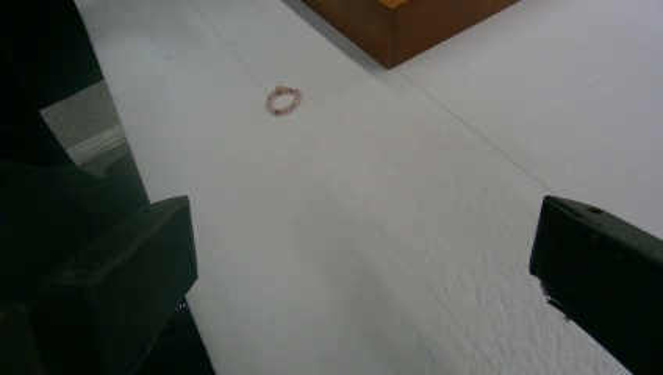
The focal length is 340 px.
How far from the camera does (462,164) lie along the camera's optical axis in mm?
208

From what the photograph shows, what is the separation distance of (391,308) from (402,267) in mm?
22

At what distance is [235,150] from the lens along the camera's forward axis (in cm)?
23.6

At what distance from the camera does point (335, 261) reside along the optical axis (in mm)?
186

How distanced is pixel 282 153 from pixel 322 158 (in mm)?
28

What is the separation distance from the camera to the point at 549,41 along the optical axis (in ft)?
0.85

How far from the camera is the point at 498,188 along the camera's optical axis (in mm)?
196

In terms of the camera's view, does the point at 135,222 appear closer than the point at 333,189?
Yes

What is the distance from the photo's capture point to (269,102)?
0.26m

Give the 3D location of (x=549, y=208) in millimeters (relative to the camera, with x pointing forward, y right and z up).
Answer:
(83, 54, -5)

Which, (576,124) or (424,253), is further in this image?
(576,124)

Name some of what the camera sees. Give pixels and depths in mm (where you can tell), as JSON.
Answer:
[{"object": "ring", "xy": [283, 99]}, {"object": "box", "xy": [399, 27], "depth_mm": 234}]

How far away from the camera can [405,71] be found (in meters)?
0.26

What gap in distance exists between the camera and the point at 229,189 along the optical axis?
219 millimetres

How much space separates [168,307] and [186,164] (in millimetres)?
177

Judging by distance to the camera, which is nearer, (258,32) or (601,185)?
(601,185)

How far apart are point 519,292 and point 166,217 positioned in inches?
6.41

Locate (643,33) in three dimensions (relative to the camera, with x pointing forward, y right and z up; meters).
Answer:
(0.252, 0.232, 0.114)
